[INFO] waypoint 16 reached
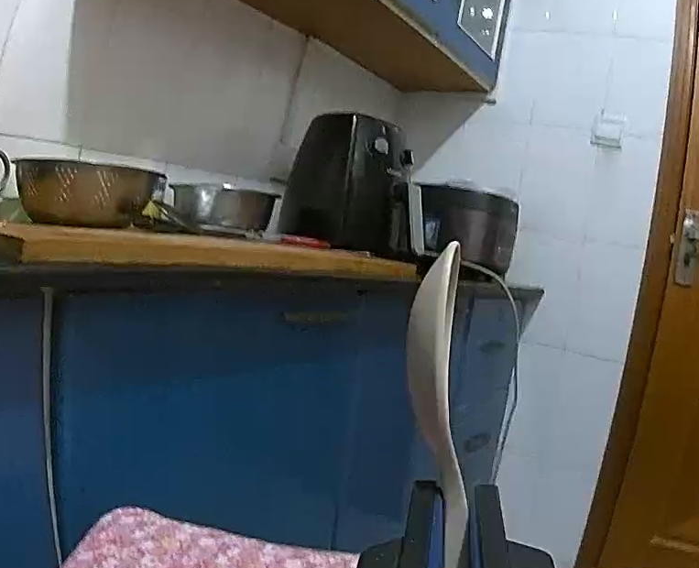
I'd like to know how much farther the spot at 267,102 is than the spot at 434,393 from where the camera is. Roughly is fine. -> 114 cm.
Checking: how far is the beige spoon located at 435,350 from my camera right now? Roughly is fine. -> 12 cm.
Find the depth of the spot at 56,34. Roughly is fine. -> 81 cm.
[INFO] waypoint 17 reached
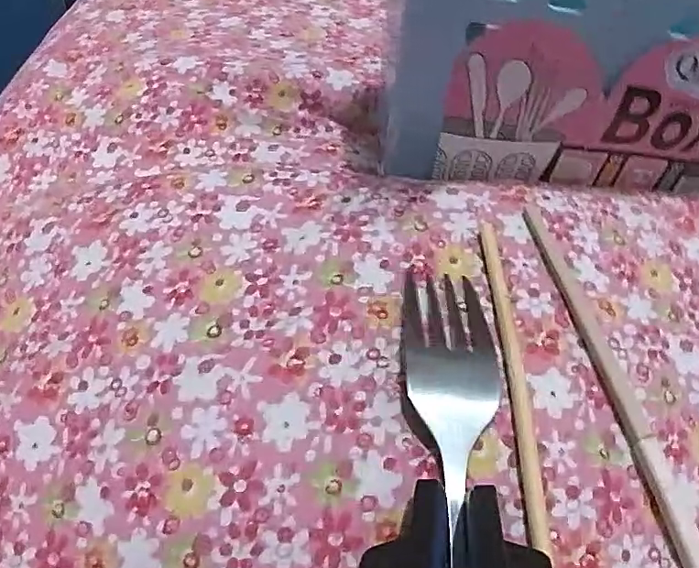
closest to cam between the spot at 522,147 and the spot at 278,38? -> The spot at 522,147.
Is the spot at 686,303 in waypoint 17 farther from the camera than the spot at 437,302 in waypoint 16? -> Yes.
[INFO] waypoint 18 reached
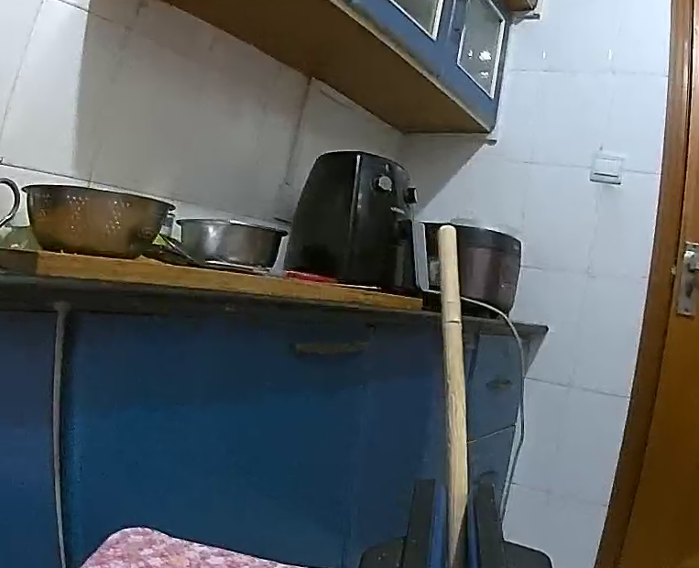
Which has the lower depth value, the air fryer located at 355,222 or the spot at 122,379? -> The spot at 122,379.
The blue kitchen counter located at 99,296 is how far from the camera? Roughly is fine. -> 45 cm.
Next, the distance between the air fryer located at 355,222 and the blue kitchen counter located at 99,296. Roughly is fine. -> 69 cm.
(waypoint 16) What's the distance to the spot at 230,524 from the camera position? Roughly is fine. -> 63 cm.
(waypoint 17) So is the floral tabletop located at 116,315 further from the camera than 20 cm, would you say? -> No.
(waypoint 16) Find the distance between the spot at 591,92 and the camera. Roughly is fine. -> 137 cm.
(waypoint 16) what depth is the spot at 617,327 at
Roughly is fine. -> 131 cm.
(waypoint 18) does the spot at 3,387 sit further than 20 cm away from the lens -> Yes.
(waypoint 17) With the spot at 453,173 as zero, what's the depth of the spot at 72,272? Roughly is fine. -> -3 cm.
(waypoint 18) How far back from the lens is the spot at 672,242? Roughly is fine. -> 123 cm.
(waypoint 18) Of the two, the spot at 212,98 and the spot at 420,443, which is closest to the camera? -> The spot at 420,443.
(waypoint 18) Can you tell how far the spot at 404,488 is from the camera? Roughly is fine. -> 94 cm.
